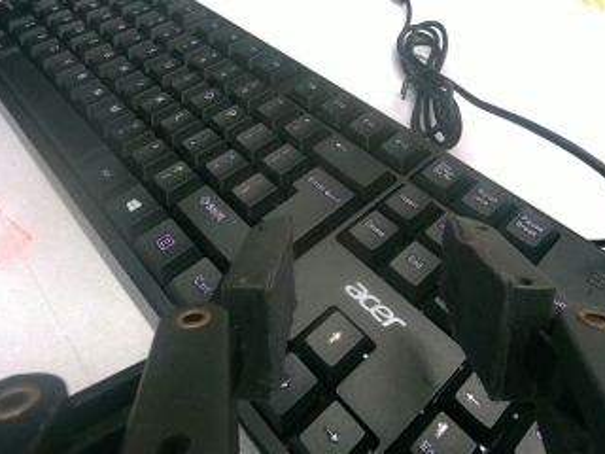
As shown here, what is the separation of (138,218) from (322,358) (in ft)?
0.285

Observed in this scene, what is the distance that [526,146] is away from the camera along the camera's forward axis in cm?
20.0

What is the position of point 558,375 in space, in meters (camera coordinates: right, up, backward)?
(0.041, -0.024, -0.063)

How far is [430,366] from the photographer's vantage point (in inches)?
4.71

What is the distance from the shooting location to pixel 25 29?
25.4 centimetres

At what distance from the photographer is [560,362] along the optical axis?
62 millimetres

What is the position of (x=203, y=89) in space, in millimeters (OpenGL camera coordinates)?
(-48, 67, -205)

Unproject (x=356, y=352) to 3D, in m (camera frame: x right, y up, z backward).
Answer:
(0.016, -0.038, -0.123)

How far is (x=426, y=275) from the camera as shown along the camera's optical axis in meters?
0.133

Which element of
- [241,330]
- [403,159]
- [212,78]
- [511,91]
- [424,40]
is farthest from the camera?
[424,40]

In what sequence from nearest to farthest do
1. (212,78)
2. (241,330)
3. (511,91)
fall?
1. (241,330)
2. (212,78)
3. (511,91)

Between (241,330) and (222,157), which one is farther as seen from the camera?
(222,157)

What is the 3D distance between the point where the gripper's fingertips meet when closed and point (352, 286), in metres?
0.029

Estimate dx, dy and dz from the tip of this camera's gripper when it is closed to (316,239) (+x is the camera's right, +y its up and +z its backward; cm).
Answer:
(-1.2, 0.2, -3.8)

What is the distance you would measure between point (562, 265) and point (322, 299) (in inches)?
3.30

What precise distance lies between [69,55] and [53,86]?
0.021m

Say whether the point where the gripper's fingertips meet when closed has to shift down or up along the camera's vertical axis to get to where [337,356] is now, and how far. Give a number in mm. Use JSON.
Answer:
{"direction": "down", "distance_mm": 32}

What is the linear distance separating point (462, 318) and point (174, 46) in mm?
211

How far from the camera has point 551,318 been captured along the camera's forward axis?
0.068m

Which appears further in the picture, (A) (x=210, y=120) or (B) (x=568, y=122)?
(B) (x=568, y=122)

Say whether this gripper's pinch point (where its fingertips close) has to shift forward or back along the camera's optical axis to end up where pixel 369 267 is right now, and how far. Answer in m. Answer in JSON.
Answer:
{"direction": "forward", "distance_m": 0.030}

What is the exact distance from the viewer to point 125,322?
152mm

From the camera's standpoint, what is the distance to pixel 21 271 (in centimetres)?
16.9

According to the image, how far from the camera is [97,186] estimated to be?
0.170m

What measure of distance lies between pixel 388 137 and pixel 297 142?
3.9 centimetres

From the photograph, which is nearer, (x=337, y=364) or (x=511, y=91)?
(x=337, y=364)

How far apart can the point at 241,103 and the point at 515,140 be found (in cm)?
13.9
